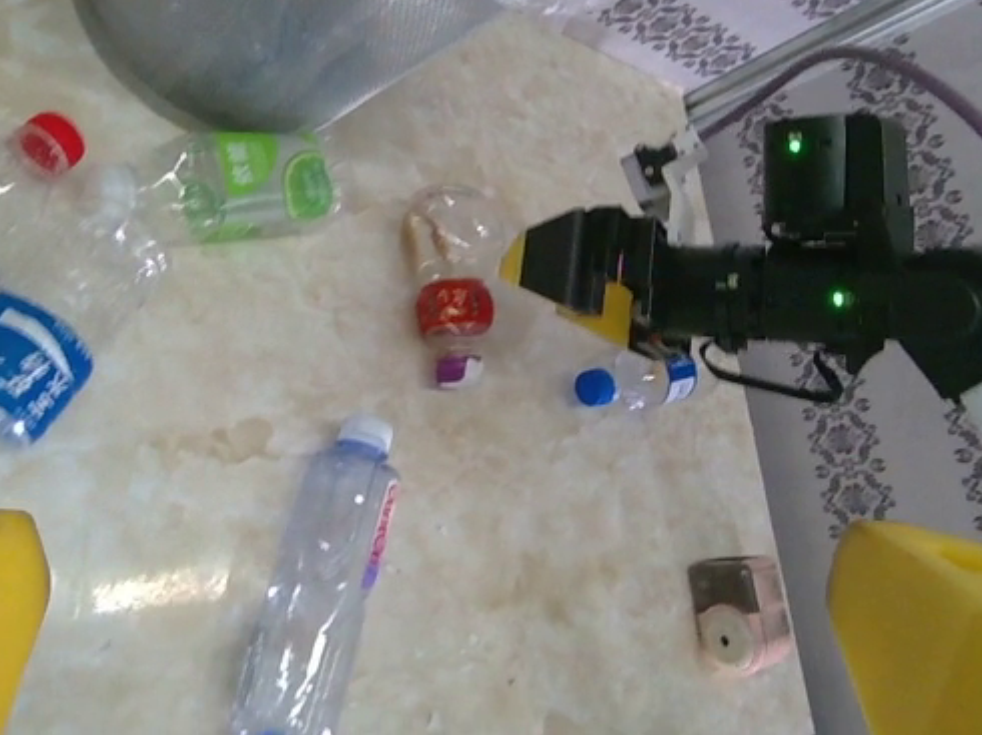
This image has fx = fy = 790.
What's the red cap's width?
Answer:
3 centimeters
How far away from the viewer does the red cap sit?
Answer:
41 centimeters
